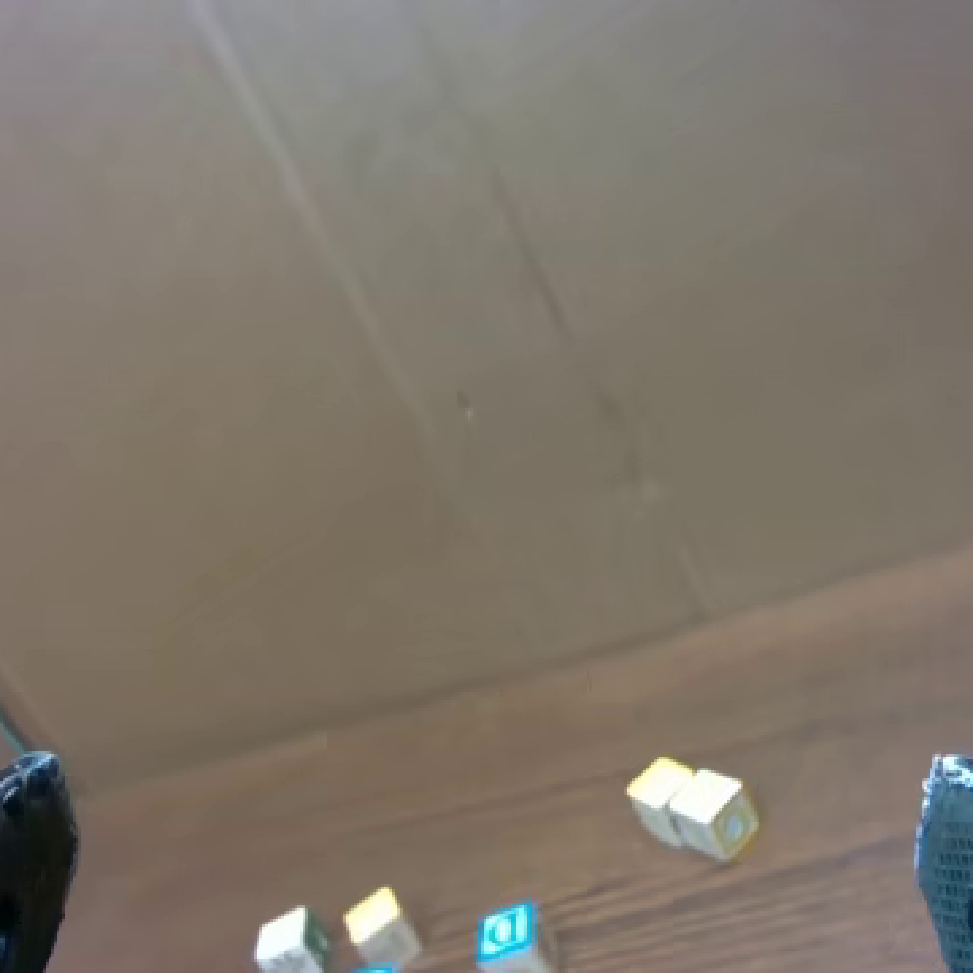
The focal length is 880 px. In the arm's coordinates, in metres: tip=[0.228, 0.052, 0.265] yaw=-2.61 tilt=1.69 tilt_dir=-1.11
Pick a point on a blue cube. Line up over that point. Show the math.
Blue cube: at (509, 933)
Where the gripper would land: below the picture
Gap right in the picture ≈ -0.123 m
Gap up in the picture ≈ 0.273 m
Picture right, in the arm's axes = (cos(yaw), sin(yaw)) = (cos(-2.61), sin(-2.61)) = (-0.862, -0.507)
Picture up, in the arm's axes = (-sin(yaw), cos(yaw)) = (0.507, -0.862)
Move = gap right × picture right + gap up × picture up = -0.123 × (-0.862, -0.507) + 0.273 × (0.507, -0.862) = (0.244, -0.173) m
Goal = tip + move = (0.228, 0.052) + (0.244, -0.173) = (0.472, -0.121) m
Length of the move = √(0.244² + (-0.173)²) = 0.299 m
Lined up to begin with (within 0.02 m)? 0.299 ≥ 0.02, so no
